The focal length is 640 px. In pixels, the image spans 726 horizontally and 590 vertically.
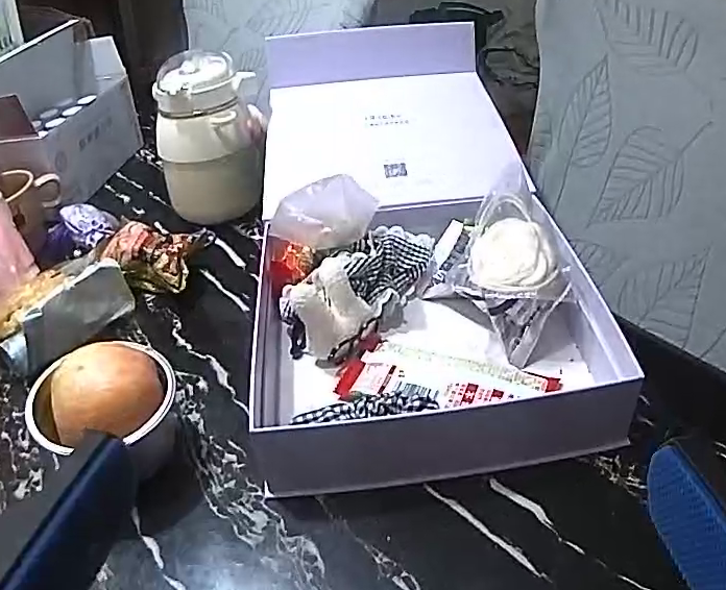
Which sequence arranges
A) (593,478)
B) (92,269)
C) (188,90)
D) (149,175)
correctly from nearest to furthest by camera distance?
1. (593,478)
2. (92,269)
3. (188,90)
4. (149,175)

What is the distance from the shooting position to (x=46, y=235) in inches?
23.77

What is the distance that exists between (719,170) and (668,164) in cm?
6.0

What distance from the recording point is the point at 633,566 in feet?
0.99

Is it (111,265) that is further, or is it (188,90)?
(188,90)

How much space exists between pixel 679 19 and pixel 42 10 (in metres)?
1.33

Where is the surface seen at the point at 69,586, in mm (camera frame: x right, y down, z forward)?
(-45, 45, 84)

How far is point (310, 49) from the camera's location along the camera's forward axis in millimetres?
637

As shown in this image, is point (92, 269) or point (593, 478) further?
point (92, 269)

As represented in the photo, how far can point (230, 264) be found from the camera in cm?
56.6

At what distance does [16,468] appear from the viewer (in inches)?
15.19

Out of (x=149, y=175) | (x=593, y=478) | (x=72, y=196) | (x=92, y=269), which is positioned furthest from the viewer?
(x=149, y=175)

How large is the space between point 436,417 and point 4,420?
0.32 metres

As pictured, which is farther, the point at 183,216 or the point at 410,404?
the point at 183,216

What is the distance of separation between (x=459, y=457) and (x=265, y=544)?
0.12 metres

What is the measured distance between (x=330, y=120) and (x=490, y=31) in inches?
68.44

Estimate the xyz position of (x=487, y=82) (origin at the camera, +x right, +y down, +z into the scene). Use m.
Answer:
(0.437, -0.744, 2.135)

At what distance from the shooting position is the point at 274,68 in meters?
0.64

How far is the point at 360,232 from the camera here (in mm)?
471

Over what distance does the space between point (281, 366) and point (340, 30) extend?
1.236 feet

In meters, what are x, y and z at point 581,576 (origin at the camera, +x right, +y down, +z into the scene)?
(0.113, 0.151, 0.301)

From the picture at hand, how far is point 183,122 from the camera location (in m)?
0.55

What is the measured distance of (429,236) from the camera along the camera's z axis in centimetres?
50.1
